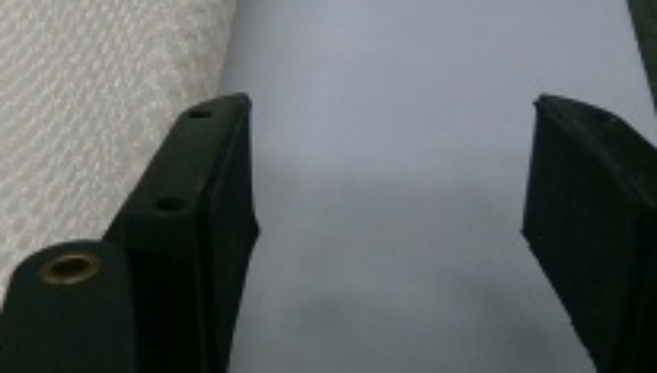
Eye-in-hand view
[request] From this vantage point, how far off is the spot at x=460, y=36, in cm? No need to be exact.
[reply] 15 cm.
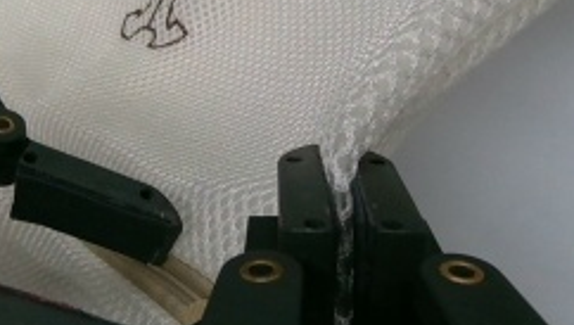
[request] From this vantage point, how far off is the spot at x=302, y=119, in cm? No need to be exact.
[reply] 19 cm.
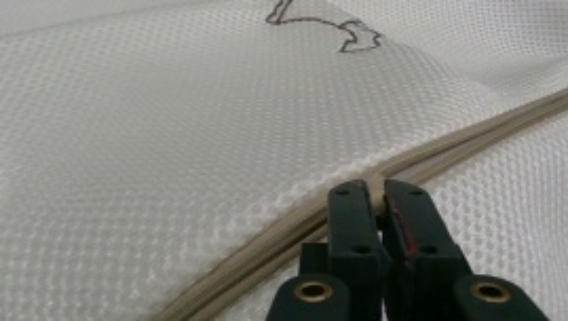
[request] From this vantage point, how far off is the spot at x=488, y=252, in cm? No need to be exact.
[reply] 14 cm.
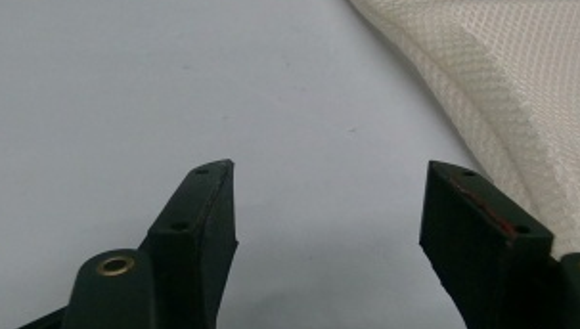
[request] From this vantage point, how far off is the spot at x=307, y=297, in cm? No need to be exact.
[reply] 12 cm.
